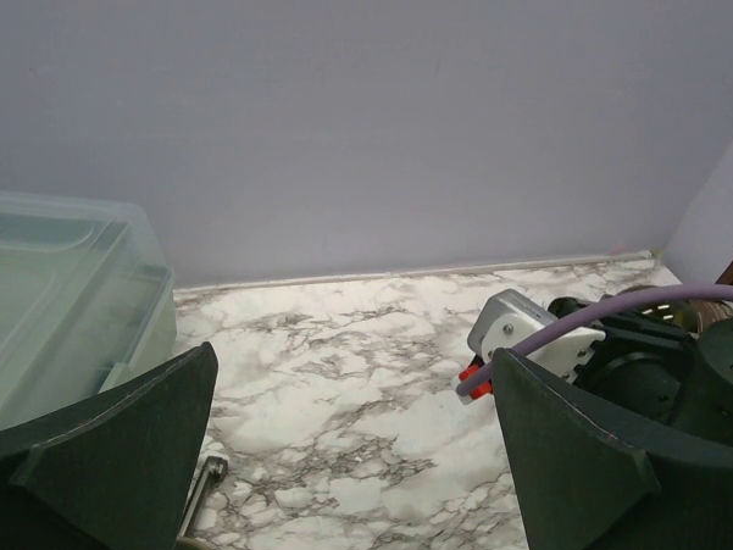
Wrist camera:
How far away along the pointing direction is the translucent plastic box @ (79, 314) from the gripper fingertips? Roughly is fine. Use a full sentence.
Counting only the direction the gripper points, the translucent plastic box is ahead of the jaw tips by 176 mm.

Sideways distance, fingertips to the translucent plastic box? Roughly is fine. Use a full sentence.
Measured sideways from the fingers, the position of the translucent plastic box is 252 mm to the left.

